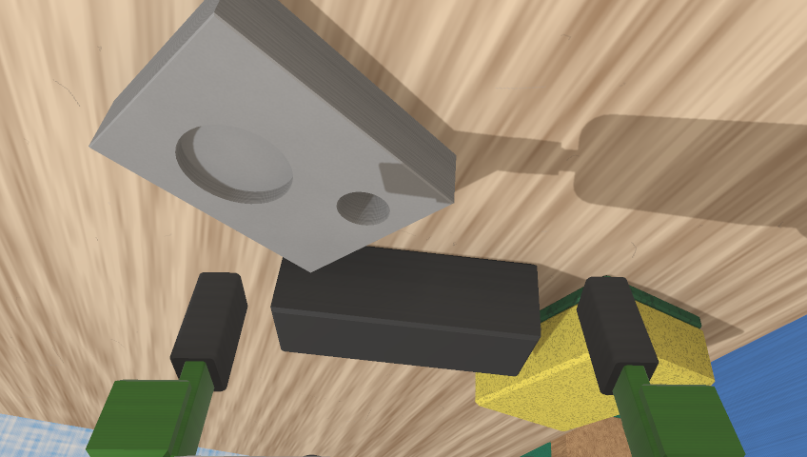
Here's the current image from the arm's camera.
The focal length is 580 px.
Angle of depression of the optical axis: 36°
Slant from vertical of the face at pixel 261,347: 90°
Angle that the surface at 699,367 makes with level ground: 89°
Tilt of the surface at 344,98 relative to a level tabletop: 90°
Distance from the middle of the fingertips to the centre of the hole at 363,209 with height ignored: 3.6 centimeters
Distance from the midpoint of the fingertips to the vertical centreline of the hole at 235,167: 6.0 centimeters
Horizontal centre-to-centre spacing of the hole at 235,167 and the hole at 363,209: 4.3 centimeters
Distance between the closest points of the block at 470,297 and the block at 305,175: 0.7 centimeters
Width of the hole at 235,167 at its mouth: 3.6 centimeters
